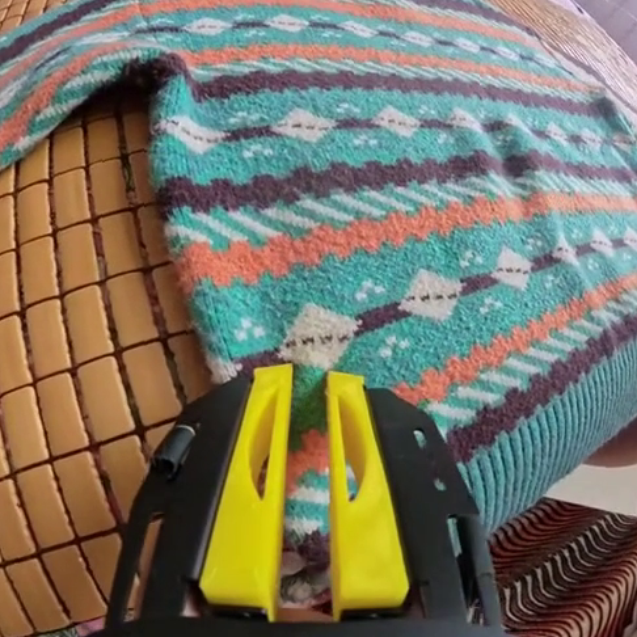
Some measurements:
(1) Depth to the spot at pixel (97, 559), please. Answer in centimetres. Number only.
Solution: 13.9
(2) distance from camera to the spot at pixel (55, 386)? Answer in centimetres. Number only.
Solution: 16.2
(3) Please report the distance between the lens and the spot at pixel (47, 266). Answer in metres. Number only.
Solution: 0.180
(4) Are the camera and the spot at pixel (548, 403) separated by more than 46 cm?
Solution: No
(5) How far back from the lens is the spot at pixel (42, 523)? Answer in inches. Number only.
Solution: 5.4
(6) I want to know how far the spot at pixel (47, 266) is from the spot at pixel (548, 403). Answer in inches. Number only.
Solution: 12.8
